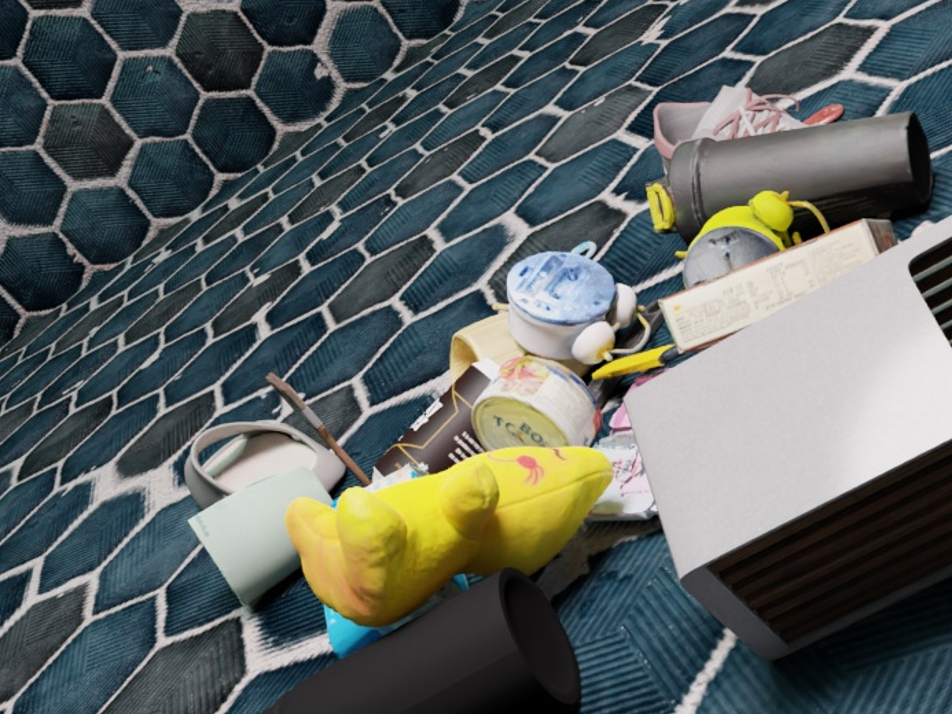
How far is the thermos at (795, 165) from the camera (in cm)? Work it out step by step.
Edges: (647, 197), (930, 161)
Physical size parallel to the image plane ≈ 22.7 cm
Size in the image = √((930 − 647)² + (197 − 161)²) = 285 px
Focal length ≈ 1260 px
Distance = focal length × physical size ÷ size in the image = 1260 × 22.7 ÷ 285 = 100.4 cm
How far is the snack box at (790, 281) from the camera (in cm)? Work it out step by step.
Edges: (668, 330), (895, 239)
Physical size parallel to the image plane ≈ 16.6 cm
Size in the image = √((895 − 668)² + (330 − 239)²) = 245 px
Distance = focal length × physical size ÷ size in the image = 1260 × 16.6 ÷ 245 = 85.4 cm
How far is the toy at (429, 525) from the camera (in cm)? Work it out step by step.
Edges: (296, 552), (613, 473)
Physical size parallel to the image plane ≈ 20.4 cm
Size in the image = √((613 − 296)² + (552 − 473)²) = 327 px
Distance = focal length × physical size ÷ size in the image = 1260 × 20.4 ÷ 327 = 78.6 cm
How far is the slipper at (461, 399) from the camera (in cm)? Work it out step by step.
Edges: (501, 305), (386, 485)
Physical size parallel to the image plane ≈ 18.0 cm
Size in the image = √((501 − 386)² + (485 − 305)²) = 214 px
Distance = focal length × physical size ÷ size in the image = 1260 × 18.0 ÷ 214 = 106.0 cm
